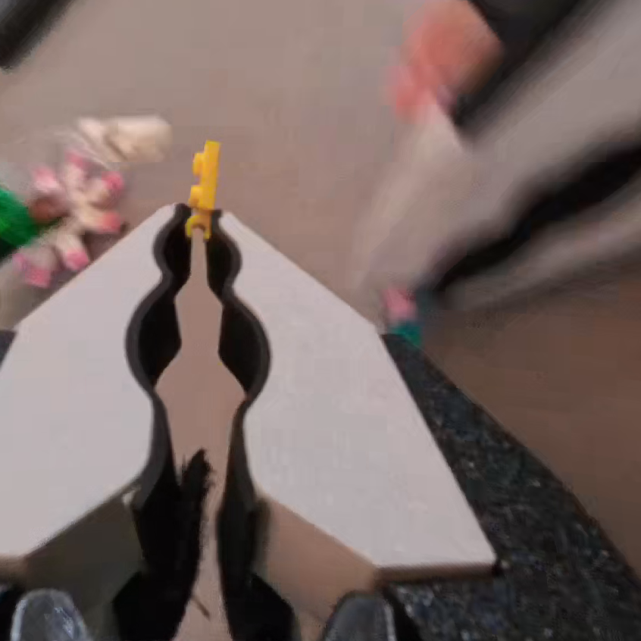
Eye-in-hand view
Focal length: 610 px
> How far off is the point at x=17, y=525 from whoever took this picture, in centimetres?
6.3 cm
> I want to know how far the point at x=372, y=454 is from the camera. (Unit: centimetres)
8.0 cm
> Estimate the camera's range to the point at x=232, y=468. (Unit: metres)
0.075 m
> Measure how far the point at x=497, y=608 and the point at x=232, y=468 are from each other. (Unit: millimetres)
30 mm
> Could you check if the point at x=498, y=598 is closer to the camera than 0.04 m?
No
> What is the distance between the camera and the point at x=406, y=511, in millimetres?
74 mm
